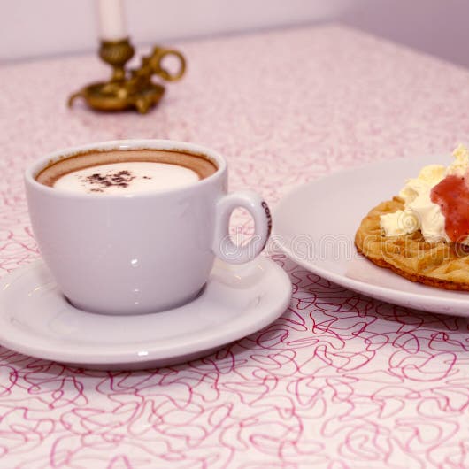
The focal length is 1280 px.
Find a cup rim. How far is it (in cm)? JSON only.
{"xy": [122, 146], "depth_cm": 66.2}
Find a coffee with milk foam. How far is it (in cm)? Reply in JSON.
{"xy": [126, 171], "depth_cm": 63.8}
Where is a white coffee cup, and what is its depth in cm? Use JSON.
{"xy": [140, 235], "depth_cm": 59.2}
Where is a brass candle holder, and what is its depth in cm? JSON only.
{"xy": [130, 80], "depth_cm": 111.8}
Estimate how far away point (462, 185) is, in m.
0.66
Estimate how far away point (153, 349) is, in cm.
56.8
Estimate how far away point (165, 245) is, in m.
0.60
